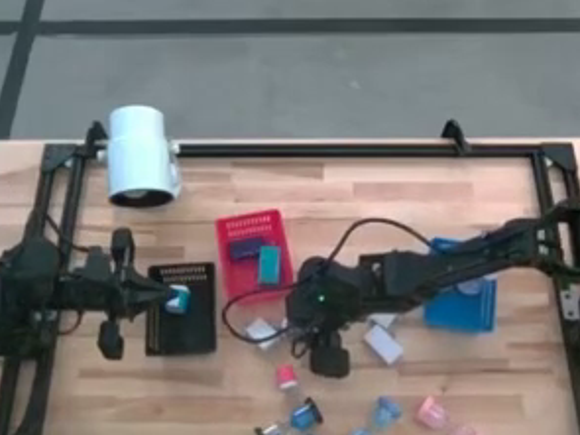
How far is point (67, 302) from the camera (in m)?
0.872
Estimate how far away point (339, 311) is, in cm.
91.8
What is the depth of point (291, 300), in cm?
91.9
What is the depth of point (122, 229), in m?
0.918
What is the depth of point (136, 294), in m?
0.884
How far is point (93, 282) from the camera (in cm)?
82.4
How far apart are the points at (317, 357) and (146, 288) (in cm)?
27.0
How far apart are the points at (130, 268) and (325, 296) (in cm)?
27.9
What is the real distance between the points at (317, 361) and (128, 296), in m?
0.288
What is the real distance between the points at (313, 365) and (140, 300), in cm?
26.9
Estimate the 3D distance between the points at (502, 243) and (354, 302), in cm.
24.2
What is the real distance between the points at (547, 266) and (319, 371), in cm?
36.7
